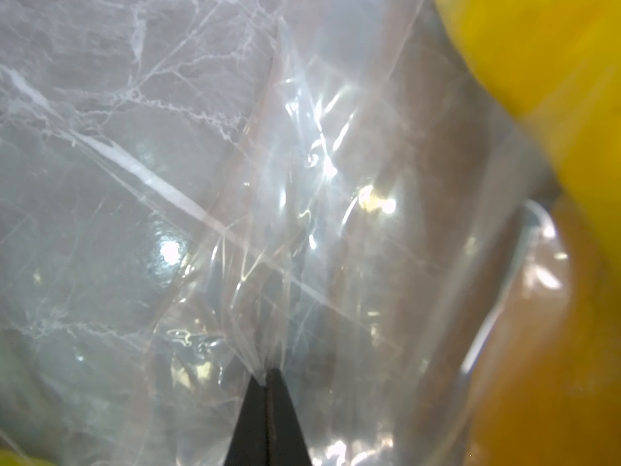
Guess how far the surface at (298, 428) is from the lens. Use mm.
71mm
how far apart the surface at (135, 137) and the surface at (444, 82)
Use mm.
106mm
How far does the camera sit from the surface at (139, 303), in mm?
98mm
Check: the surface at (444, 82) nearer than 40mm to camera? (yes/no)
no
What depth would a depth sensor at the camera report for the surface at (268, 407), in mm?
76mm
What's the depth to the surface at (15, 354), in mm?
95mm
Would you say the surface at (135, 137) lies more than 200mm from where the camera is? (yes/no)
no
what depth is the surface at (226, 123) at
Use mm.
97mm
